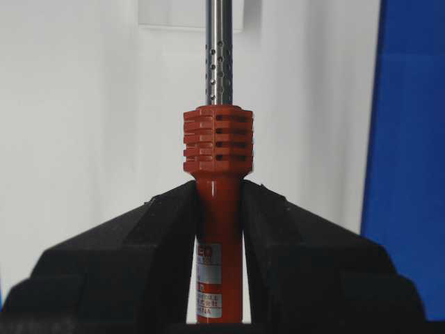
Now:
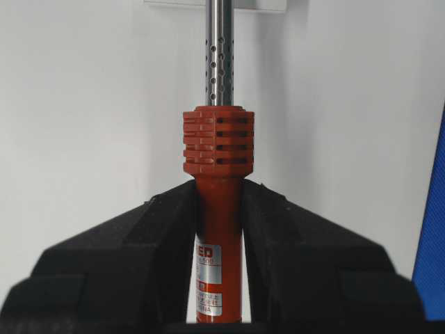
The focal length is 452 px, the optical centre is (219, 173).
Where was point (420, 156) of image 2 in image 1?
[359, 146]
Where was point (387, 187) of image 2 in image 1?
[334, 172]
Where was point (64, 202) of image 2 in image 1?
[76, 185]
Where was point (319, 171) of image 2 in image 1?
[279, 159]
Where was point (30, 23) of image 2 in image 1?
[53, 45]
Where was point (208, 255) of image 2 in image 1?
moved
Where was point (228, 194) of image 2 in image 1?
moved
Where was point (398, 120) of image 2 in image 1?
[339, 117]
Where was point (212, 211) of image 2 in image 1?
moved
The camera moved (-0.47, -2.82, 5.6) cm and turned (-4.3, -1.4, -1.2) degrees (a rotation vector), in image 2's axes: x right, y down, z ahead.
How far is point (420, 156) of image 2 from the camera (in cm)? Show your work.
Match in image 1: (359, 146)
Lens distortion: small
Corrected for the turn = (359, 146) rotated by (4.3, 1.4, 1.2) degrees = (373, 114)
Parallax in x = 373 - 420 = -47 px
Pixels from centre = 373 - 219 = 154 px
Depth = (focal length × move right - pixels from centre × move ahead) / parallax = (452 × (-0.47) - 154 × 5.6) / (-47) = (-212.44 - 862.4) / (-47) = -1074.84 / (-47) = 22.9 cm
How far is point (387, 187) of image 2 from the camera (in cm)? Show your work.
Match in image 1: (334, 172)
Lens distortion: small
Corrected for the turn = (334, 172) rotated by (4.3, 1.4, 1.2) degrees = (347, 140)
Parallax in y = 140 - 187 = -47 px
Pixels from centre = 140 - 173 = -33 px
Depth = (focal length × move down - pixels from centre × move ahead) / parallax = (452 × (-2.82) - (-33) × 5.6) / (-47) = (-1274.64 - (-184.8)) / (-47) = -1089.84 / (-47) = 23.2 cm
